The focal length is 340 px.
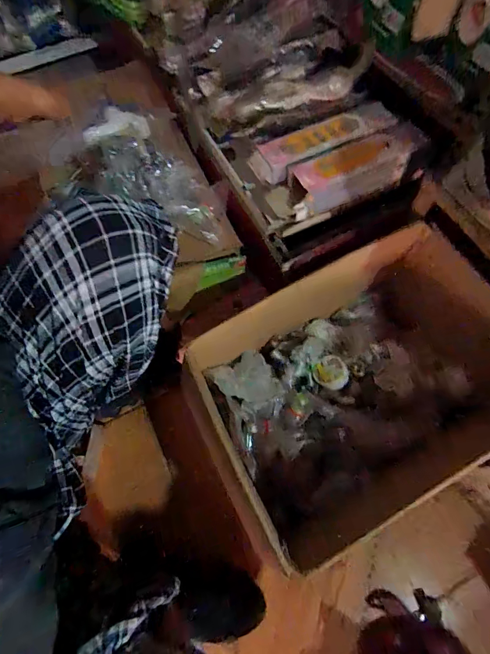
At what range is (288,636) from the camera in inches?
22.92

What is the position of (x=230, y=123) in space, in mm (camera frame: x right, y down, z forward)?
(-26, -346, 566)

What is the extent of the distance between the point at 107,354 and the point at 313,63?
54.1 centimetres

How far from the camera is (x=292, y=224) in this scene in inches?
21.27

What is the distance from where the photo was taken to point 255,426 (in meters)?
0.579

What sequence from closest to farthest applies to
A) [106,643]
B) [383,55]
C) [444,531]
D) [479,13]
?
[106,643] < [479,13] < [383,55] < [444,531]

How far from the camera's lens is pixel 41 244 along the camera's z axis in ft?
0.980

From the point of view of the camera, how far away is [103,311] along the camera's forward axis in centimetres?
31.6

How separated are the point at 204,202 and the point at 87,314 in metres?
0.328

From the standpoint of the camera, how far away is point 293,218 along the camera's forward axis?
532mm

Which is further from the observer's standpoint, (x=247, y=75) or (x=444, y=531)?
(x=444, y=531)

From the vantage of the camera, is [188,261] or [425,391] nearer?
[188,261]

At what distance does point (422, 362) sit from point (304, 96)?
1.611 ft

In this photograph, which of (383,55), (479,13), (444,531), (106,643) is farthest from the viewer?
(444,531)

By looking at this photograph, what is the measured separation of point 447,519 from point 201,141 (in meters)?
0.778

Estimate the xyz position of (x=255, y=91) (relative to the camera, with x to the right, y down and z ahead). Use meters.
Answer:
(0.015, -0.375, 0.531)

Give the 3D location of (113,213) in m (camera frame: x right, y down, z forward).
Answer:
(-0.123, -0.107, 0.309)

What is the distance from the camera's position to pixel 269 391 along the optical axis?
0.588 m

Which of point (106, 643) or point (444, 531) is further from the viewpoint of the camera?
point (444, 531)

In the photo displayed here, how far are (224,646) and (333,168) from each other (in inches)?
29.05

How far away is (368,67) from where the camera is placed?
0.551m

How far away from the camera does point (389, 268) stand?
648 mm

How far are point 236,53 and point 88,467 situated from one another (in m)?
0.757
